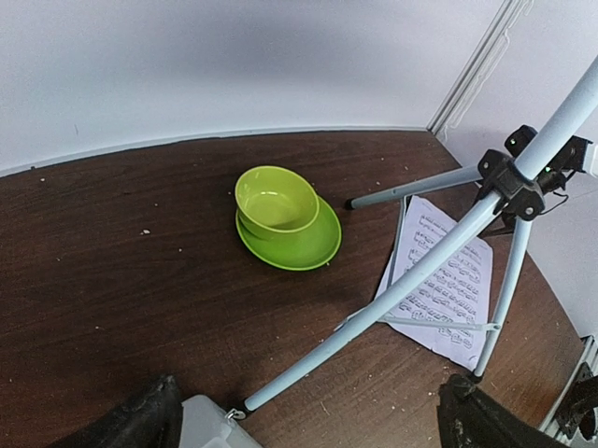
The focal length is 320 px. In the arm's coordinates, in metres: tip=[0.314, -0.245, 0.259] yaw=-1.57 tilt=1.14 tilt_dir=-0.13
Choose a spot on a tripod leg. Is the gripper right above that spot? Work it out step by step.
Tripod leg: pixel (521, 226)
Going straight down, the gripper lands at: (242, 431)
Offset right in the image ≈ 0.176 m
Offset up in the image ≈ 0.123 m
Image right, in the arm's axes = (cos(yaw), sin(yaw)) = (cos(-1.57), sin(-1.57)) = (0.001, -1.000)
Image up, in the arm's axes = (-sin(yaw), cos(yaw)) = (1.000, 0.001)
Move = offset right × image right + offset up × image up = 0.176 × (0.001, -1.000) + 0.123 × (1.000, 0.001) = (0.123, -0.176) m
Goal = tip + move = (0.314, -0.245) + (0.123, -0.176) = (0.437, -0.421) m
Length of the move = √(0.123² + (-0.176)²) = 0.215 m
Lined up (within 0.02 m)? 0.215 ≥ 0.02, so no
